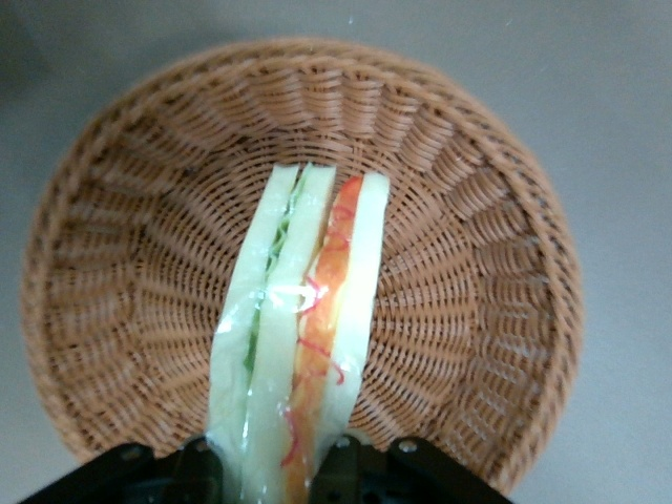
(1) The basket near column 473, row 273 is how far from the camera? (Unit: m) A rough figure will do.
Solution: That's 0.24 meters.
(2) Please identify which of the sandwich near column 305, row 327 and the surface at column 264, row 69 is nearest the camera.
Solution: That's the sandwich near column 305, row 327.
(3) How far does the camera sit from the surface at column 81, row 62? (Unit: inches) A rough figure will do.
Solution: That's 10 inches.
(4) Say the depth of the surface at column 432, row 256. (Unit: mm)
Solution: 239 millimeters or so.
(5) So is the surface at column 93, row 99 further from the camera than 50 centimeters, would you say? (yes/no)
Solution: No
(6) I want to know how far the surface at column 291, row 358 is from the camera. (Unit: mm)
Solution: Approximately 126 millimeters.
